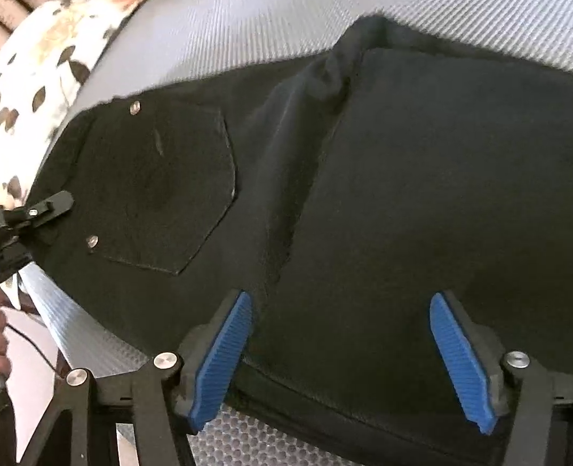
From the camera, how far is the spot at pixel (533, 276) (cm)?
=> 10.7cm
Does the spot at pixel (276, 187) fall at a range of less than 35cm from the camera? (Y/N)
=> Y
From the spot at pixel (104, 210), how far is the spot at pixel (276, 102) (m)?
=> 0.163m
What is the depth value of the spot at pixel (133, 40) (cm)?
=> 43.2cm
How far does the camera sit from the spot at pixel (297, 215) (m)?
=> 0.166m
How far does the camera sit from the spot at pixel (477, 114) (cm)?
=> 13.9cm
